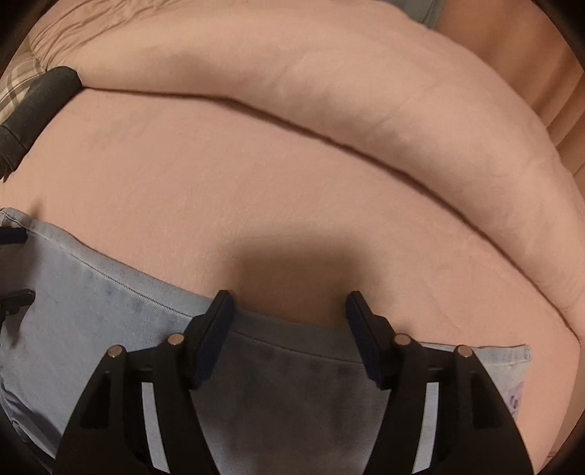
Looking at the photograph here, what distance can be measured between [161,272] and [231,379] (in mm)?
74

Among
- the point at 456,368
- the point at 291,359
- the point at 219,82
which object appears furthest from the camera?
the point at 219,82

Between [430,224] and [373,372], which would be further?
[430,224]

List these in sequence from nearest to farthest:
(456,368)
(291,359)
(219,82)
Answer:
(456,368), (291,359), (219,82)

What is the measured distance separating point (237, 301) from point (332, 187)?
0.315 ft

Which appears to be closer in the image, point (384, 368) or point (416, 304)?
point (384, 368)

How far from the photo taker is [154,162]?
0.150 metres

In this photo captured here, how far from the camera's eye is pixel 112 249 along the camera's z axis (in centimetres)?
11.8

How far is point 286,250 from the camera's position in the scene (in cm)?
13.0

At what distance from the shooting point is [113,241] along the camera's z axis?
12.1 cm

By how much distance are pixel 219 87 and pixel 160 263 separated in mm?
141

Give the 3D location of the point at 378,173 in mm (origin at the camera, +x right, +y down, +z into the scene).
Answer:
(66, -50, 159)

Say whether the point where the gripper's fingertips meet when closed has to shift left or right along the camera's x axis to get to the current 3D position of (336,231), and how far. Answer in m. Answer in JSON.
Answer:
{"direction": "right", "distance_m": 0.026}

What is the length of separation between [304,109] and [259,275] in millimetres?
113

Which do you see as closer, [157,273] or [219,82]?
[157,273]

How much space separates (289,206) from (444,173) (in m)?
0.109

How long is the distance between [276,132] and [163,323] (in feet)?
0.526

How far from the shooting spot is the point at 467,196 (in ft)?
0.397

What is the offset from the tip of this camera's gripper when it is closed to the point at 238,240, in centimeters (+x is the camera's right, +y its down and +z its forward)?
(-3.3, -3.5, 0.1)

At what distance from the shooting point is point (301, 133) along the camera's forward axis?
0.169 m

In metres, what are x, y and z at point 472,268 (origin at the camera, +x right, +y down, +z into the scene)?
(0.144, 0.024, 0.135)

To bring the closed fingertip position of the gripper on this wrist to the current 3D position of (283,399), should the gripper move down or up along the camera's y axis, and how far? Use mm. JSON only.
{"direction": "down", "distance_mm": 52}

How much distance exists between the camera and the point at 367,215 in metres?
0.144

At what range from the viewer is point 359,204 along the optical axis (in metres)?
0.147

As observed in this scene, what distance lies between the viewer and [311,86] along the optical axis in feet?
0.410

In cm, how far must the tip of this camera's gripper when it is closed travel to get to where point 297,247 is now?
3.1

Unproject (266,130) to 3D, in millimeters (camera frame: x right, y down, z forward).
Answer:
(-21, -88, 168)
